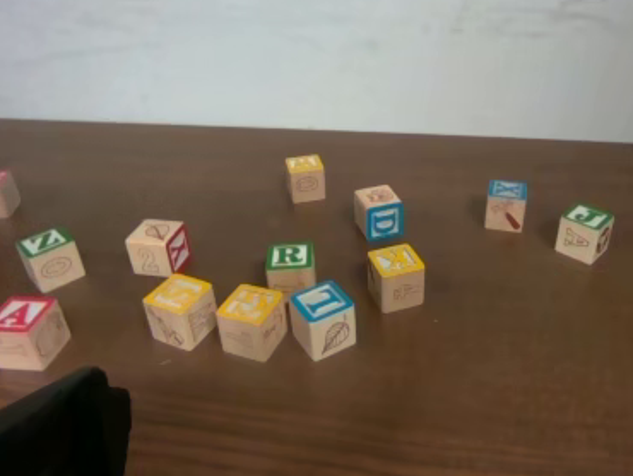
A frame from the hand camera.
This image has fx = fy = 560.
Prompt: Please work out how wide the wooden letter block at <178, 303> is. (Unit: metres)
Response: 0.044

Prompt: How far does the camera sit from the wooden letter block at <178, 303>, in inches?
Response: 13.1

